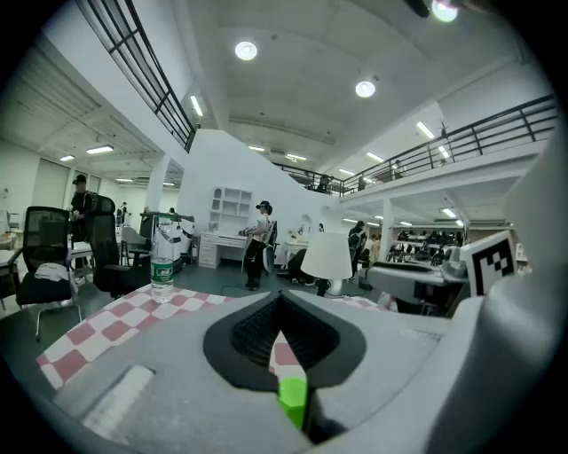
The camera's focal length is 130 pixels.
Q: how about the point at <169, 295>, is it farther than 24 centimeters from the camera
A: Yes
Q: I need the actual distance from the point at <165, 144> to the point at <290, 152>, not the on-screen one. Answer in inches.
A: It's about 265.1 inches.
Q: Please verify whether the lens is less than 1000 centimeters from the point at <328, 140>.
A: Yes
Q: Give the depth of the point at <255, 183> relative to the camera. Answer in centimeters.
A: It's roughly 337.9 centimeters from the lens.
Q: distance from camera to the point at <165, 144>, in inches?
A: That's 81.4 inches.
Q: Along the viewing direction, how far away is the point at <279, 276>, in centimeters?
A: Its depth is about 294.3 centimeters.
